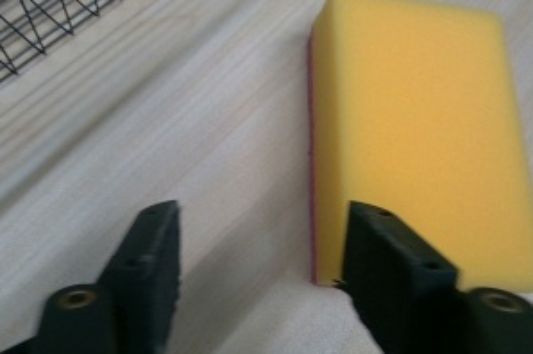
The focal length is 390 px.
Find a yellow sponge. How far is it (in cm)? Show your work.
Position in the image: (419, 154)
Edges: (313, 143), (521, 139)
Apparent size = sqrt((521 - 313)^2 + (143 - 139)^2) = 208 px
Physical size: about 7.2 cm
Distance from the camera = focal length * physical size / apparent size = 390 * 7.2 / 208 = 13.5 cm
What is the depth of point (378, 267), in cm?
8.2
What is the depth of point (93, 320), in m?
0.062
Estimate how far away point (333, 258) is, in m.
0.108
